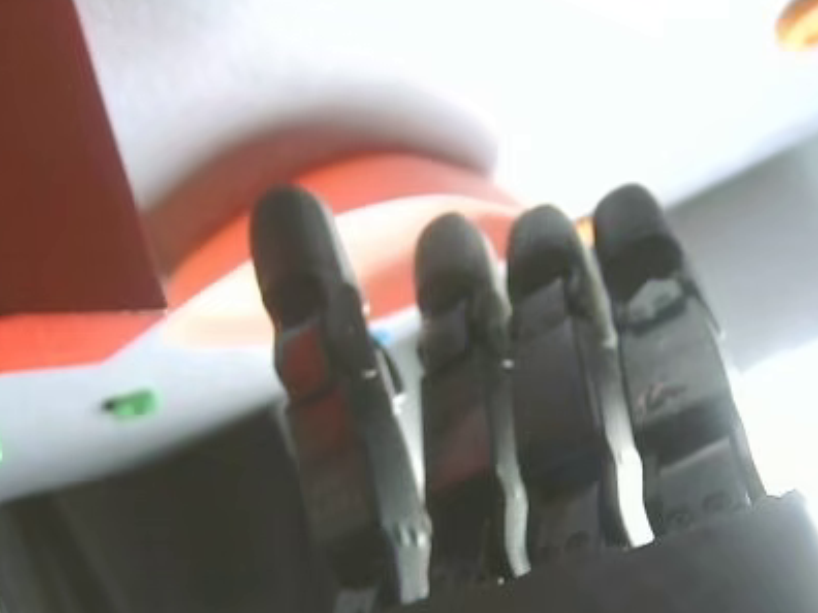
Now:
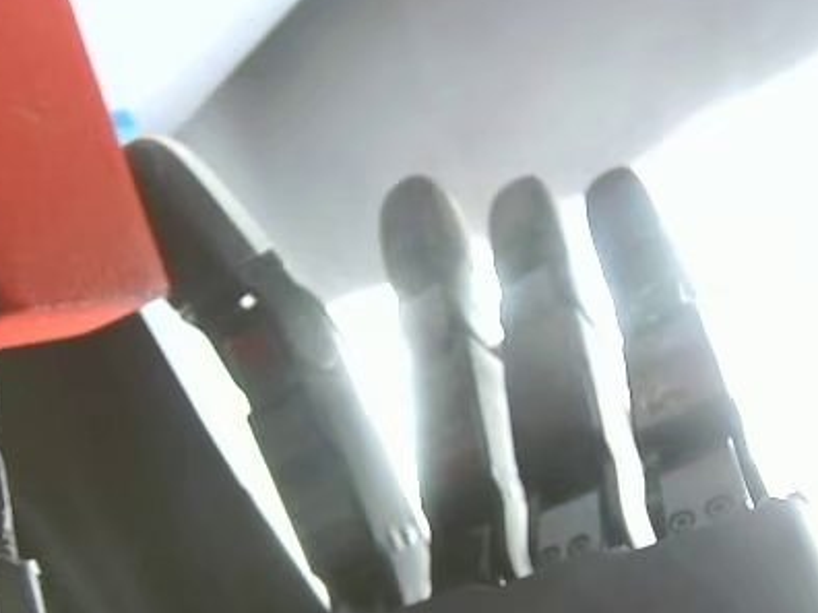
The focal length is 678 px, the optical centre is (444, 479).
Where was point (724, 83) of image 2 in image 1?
[773, 353]
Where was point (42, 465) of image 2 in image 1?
[156, 597]
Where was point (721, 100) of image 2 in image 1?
[771, 362]
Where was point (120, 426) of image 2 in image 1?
[230, 569]
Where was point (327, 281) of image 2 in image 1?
hidden
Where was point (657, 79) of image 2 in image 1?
[732, 348]
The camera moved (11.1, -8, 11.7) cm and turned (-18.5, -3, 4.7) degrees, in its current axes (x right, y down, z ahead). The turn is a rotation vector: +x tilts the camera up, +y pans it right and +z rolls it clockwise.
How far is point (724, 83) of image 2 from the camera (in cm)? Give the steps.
In image 1: (773, 353)
Lens distortion: small
Corrected for the turn = (773, 353) rotated by (18.5, 3, -4.7) degrees = (843, 60)
Shift in x = 843 - 724 = 119 px
Pixels from centre = 843 - 444 = 399 px
Depth = (focal length * move right - pixels from centre * move ahead) / shift = (678 * 11.1 - 399 * 11.7) / 119 = (7525.8 - 4668.3) / 119 = 2857.5 / 119 = 24.0 cm
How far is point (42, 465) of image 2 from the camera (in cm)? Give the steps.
In image 1: (156, 597)
Lens distortion: small
Corrected for the turn = (156, 597) rotated by (18.5, 3, -4.7) degrees = (201, 397)
Shift in x = 201 - 42 = 159 px
Pixels from centre = 201 - 444 = -243 px
Depth = (focal length * move right - pixels from centre * move ahead) / shift = (678 * 11.1 - (-243) * 11.7) / 159 = (7525.8 - (-2843.1)) / 159 = 10368.9 / 159 = 65.2 cm
